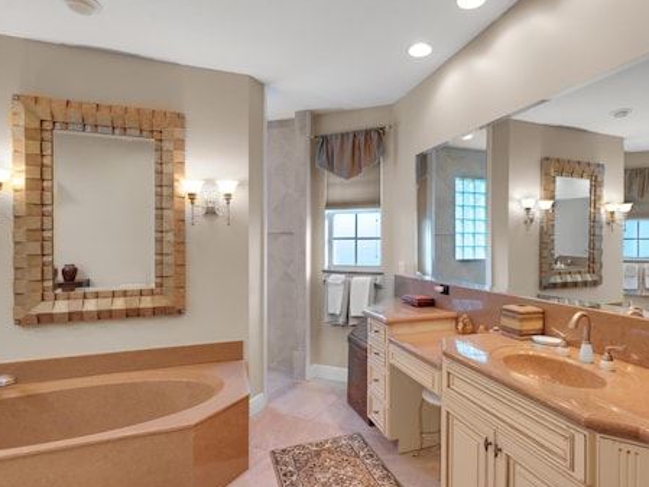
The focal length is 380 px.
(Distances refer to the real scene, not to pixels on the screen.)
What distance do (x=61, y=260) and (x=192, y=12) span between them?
72.3 inches

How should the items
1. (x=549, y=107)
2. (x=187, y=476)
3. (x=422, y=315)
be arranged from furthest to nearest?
(x=422, y=315), (x=187, y=476), (x=549, y=107)

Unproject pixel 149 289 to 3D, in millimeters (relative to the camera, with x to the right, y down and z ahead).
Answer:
(-1251, 347, 2970)

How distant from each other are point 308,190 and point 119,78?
1.70 metres

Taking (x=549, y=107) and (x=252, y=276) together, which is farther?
(x=252, y=276)

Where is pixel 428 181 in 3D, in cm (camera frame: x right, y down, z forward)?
(85, -50, 297)

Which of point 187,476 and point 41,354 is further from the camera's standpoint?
point 41,354

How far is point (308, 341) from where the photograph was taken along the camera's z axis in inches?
153

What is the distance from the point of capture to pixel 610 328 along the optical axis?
1.39 m

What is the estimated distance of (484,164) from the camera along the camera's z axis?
2.27 metres

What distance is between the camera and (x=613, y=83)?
1.45 meters

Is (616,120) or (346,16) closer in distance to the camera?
(616,120)

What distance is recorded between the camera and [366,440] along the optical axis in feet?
8.60

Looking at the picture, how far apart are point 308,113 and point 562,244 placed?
9.32 ft

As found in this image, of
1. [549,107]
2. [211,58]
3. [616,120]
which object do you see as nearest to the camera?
[616,120]

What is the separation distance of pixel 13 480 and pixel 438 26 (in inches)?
126

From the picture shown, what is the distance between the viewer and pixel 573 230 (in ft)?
5.49

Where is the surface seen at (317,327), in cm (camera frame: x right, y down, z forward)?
(-5, 88, 394)

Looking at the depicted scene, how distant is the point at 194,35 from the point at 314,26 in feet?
2.55

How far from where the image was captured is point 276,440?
2.74 metres

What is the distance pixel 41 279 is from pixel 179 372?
3.51 ft

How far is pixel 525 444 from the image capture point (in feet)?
3.72

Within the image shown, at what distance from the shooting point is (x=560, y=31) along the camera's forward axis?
5.50 ft
